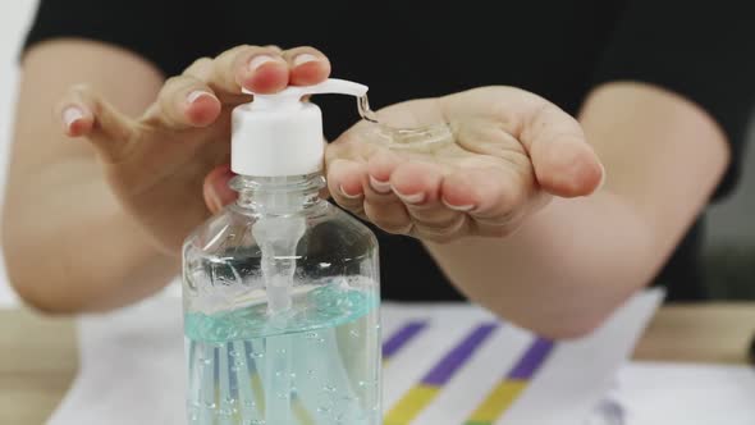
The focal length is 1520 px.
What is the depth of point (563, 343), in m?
0.815
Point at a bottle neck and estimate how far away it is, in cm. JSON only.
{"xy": [278, 192], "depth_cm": 54.7}
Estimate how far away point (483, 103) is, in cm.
53.6
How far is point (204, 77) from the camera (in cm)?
54.6
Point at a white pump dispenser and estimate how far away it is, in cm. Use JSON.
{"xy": [283, 131], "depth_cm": 51.5}
